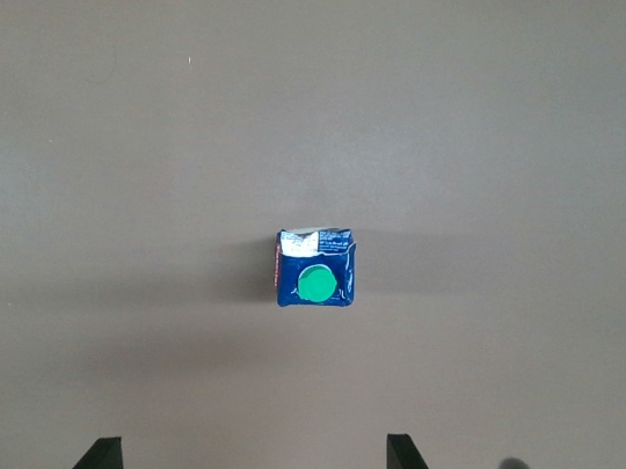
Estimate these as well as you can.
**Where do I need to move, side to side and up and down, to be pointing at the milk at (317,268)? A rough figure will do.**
Jog 42 mm right and 43 mm up.

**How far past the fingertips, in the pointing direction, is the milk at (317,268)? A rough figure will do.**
I'd say 236 mm.

